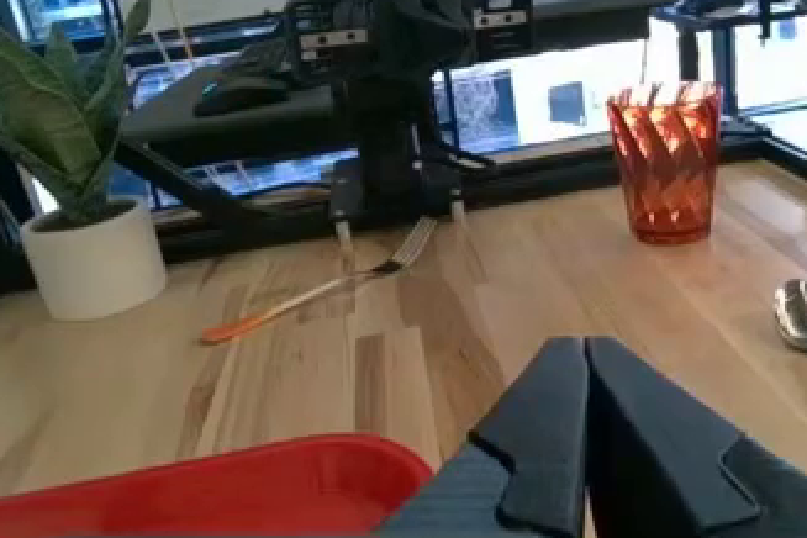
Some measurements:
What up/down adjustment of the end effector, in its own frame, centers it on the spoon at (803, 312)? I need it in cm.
15.7 cm down

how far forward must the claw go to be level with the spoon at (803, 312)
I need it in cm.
33.7 cm

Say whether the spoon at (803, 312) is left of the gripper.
nope

